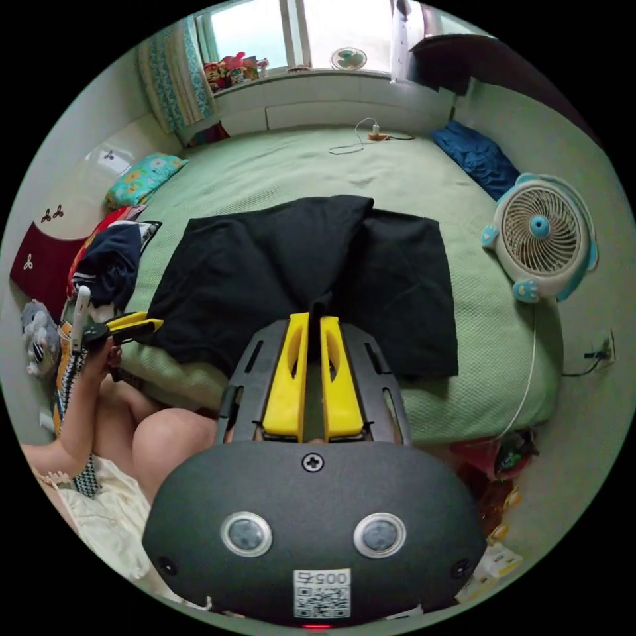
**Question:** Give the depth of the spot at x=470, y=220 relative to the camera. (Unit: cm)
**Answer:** 38.5 centimetres, roughly.

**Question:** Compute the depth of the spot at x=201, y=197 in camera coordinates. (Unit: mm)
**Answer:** 523 millimetres from the camera.

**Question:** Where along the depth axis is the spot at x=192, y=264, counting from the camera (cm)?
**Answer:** The camera is 36.6 centimetres from the spot at x=192, y=264.

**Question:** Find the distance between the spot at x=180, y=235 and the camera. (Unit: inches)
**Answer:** The depth is 17.4 inches.

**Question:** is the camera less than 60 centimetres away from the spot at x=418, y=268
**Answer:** yes

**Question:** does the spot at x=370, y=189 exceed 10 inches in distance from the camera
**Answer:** yes

